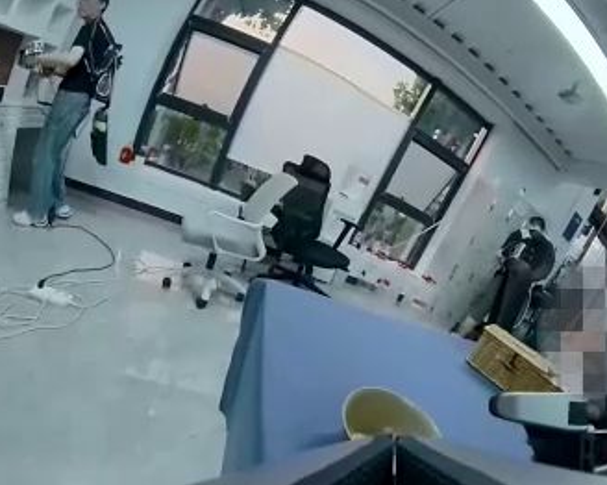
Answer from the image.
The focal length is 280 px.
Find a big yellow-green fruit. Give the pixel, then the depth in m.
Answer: not visible
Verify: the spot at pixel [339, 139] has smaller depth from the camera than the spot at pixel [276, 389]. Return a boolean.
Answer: false
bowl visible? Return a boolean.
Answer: true
